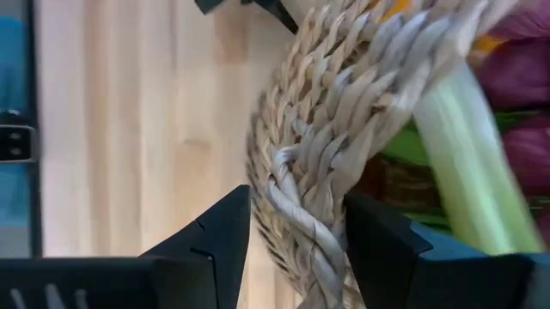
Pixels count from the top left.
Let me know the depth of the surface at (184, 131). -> ~33.6 centimetres
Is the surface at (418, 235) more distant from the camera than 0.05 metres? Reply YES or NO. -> YES
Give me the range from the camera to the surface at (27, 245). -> ~36.8 centimetres
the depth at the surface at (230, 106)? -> ~32.6 centimetres
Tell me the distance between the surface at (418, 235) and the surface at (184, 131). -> ~30.8 centimetres
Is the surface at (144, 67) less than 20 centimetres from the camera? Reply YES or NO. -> NO
